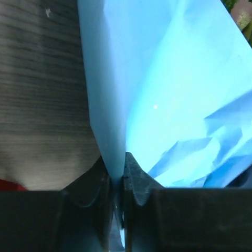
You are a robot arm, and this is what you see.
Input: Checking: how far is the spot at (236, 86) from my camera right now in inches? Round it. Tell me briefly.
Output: Somewhere near 6 inches.
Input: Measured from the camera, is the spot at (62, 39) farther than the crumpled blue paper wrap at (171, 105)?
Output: no
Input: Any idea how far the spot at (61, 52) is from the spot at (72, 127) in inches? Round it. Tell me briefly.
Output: Straight line: 2 inches.
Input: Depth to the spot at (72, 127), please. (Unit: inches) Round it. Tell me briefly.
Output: 5 inches, roughly.
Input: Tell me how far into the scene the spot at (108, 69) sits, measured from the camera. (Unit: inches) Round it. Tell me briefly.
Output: The spot at (108, 69) sits about 4 inches away.
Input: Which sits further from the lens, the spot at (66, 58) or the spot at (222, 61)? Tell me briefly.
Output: Probably the spot at (222, 61).
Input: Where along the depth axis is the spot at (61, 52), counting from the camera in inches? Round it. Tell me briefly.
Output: Roughly 4 inches.
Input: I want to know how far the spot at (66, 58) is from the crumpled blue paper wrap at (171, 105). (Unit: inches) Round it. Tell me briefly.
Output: Close to 3 inches.
